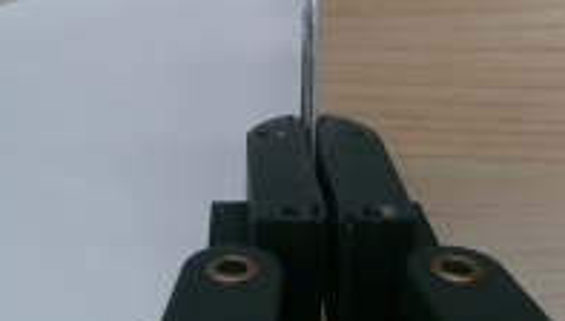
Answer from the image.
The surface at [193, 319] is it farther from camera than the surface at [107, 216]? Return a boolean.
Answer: false
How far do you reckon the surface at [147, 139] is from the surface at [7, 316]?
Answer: 0.060 metres
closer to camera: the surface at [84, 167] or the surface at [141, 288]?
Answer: the surface at [141, 288]
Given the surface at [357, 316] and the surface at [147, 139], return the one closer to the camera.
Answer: the surface at [357, 316]
